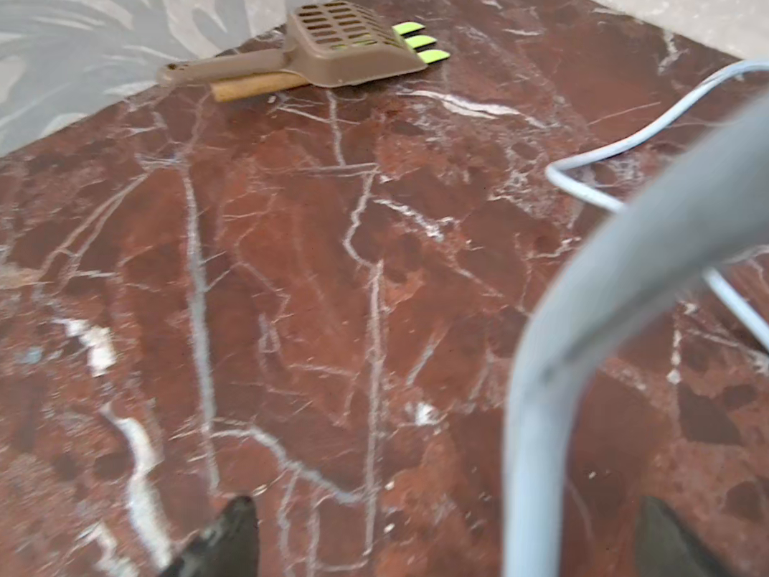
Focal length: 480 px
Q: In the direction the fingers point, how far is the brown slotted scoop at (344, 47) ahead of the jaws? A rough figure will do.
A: about 32 centimeters
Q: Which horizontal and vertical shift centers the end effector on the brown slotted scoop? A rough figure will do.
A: left: 8 centimeters and up: 5 centimeters
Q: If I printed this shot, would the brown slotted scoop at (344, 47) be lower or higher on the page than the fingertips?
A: higher
